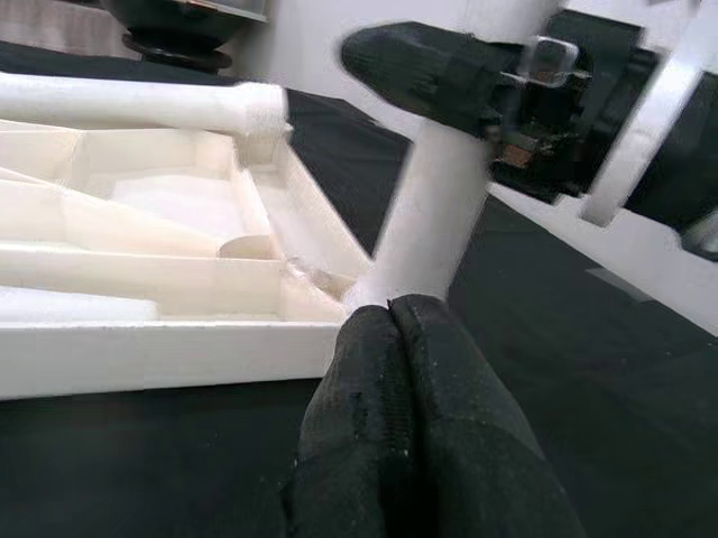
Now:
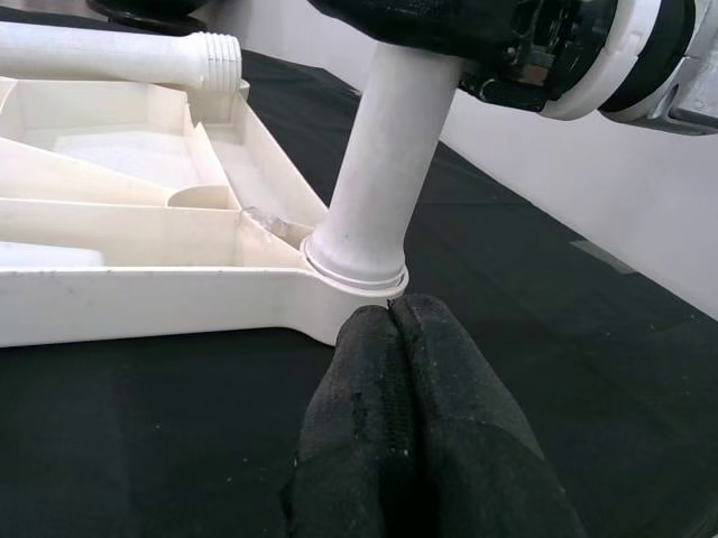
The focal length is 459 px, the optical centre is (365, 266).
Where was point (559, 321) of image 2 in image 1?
[577, 348]
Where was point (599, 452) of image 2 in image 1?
[619, 476]
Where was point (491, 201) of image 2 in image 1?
[509, 229]
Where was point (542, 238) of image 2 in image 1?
[559, 266]
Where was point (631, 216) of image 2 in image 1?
[645, 245]
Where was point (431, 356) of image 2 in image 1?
on the gripper
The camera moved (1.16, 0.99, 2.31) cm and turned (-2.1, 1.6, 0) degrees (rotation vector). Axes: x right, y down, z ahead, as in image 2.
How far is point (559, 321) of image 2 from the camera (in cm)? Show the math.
Match in image 1: (577, 348)
Lens distortion: small
With the camera's turn undone = (577, 348) rotated by (2.1, -1.6, 0) degrees = (560, 330)
Shift in y = 330 - 321 = 9 px, too small to triangulate
Depth ~ 32.5 cm
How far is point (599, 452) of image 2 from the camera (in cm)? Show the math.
Match in image 1: (619, 476)
Lens distortion: small
With the camera's turn undone = (619, 476) rotated by (2.1, -1.6, 0) degrees = (599, 453)
Shift in y = 453 - 452 = 1 px, too small to triangulate
Depth ~ 22.5 cm
